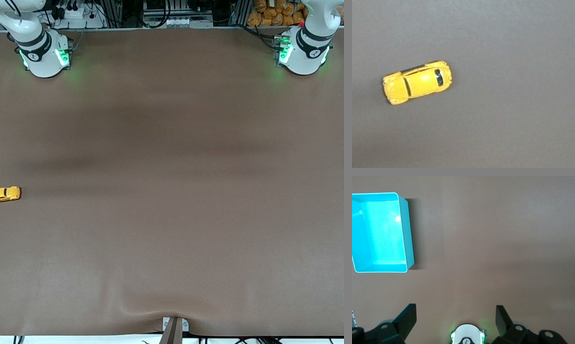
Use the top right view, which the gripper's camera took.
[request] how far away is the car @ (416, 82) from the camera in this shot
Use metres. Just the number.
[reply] 0.561
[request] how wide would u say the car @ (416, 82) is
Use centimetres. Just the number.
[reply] 4.4
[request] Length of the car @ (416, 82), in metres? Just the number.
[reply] 0.110
